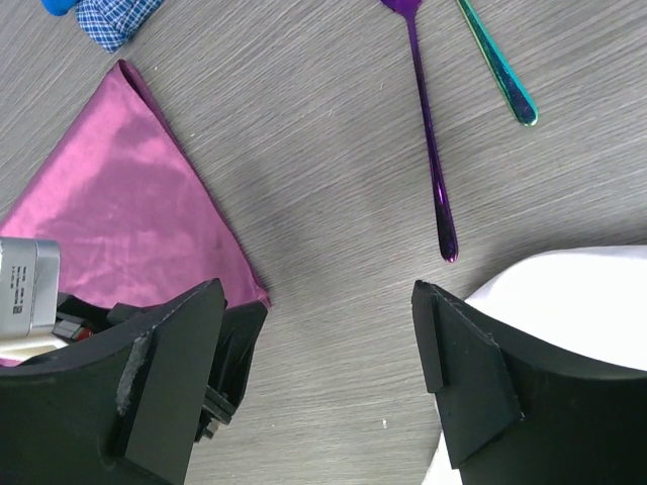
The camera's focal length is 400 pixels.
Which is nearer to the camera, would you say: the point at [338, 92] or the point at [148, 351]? the point at [148, 351]
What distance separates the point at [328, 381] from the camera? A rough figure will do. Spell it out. three hundred twenty-eight millimetres
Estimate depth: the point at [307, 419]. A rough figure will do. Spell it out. three hundred forty-six millimetres
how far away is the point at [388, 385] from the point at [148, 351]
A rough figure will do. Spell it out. two hundred fifty-one millimetres
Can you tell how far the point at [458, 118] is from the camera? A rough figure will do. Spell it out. two hundred forty-two millimetres
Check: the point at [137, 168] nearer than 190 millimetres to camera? no
